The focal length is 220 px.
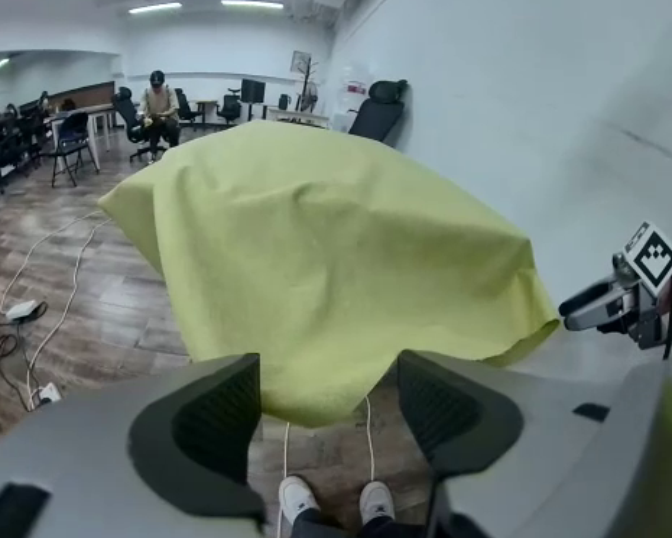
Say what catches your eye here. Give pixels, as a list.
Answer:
- cloth [333, 258]

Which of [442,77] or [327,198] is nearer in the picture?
[327,198]

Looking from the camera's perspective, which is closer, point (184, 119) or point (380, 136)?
point (380, 136)

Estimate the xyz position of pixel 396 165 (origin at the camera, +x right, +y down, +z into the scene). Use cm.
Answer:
(15.4, -25.8, 49.7)

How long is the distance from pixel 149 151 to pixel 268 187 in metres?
3.218

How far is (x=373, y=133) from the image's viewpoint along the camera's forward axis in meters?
1.201

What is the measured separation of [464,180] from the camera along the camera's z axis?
2.406 feet

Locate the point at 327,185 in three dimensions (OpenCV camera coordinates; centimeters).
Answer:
(-1.1, -10.2, 25.4)

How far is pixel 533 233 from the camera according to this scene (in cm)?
48.3

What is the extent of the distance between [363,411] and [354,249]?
76.2 cm

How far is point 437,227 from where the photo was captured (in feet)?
0.859

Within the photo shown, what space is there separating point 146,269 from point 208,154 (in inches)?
44.81

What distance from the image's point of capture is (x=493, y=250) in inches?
11.64

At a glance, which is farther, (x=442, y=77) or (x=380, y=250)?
(x=442, y=77)

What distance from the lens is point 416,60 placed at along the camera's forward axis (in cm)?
92.8

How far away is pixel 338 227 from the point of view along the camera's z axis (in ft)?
0.767

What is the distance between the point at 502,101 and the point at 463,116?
0.650ft

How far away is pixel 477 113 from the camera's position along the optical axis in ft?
2.045
